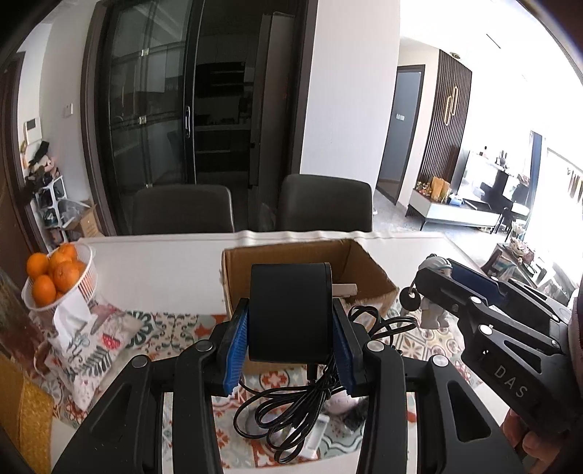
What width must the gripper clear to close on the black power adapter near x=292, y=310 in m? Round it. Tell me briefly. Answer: Probably around 0.04 m.
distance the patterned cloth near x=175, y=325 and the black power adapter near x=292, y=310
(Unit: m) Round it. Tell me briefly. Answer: About 0.38 m.
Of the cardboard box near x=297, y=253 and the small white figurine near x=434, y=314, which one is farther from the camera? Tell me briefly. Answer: Looks like the cardboard box.
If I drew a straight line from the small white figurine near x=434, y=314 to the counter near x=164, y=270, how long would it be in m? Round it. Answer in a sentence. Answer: I get 0.56 m.
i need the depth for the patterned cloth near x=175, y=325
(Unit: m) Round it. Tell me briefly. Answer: Approximately 0.38 m.
